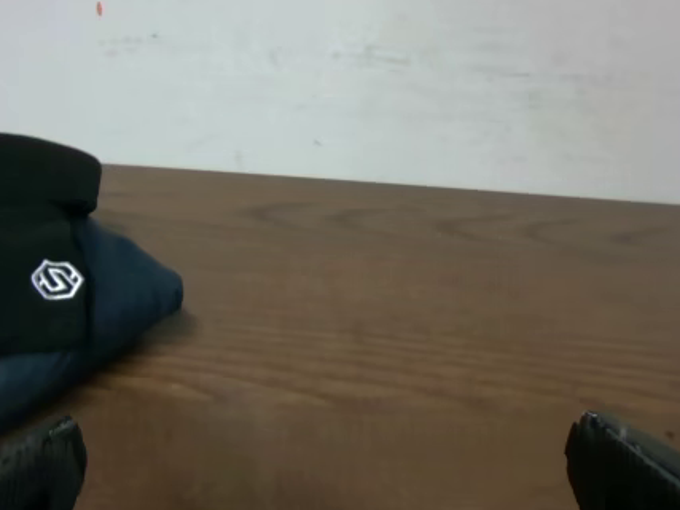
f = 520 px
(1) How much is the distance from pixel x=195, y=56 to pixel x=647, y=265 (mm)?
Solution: 501 millimeters
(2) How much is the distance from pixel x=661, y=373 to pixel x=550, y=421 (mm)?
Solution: 114 millimeters
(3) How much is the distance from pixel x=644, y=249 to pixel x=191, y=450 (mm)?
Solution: 487 millimeters
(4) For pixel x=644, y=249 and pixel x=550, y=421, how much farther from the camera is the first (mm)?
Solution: By about 213 millimeters.
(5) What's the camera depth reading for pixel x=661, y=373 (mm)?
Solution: Its depth is about 377 millimeters.
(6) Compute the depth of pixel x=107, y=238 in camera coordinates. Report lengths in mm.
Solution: The depth is 319 millimeters.
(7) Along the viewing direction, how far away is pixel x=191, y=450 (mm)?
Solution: About 285 millimeters from the camera.
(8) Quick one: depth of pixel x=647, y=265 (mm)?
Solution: Around 512 millimeters.
